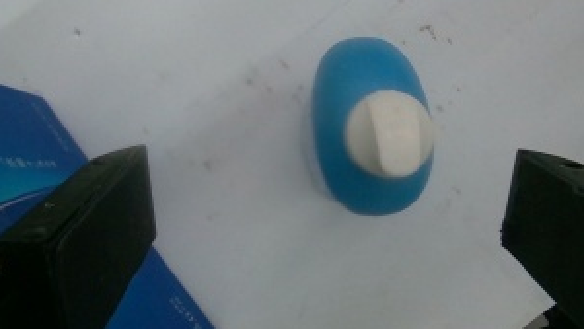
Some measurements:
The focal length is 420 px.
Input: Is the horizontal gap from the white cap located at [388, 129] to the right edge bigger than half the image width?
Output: no
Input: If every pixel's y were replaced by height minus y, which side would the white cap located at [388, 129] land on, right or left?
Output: right
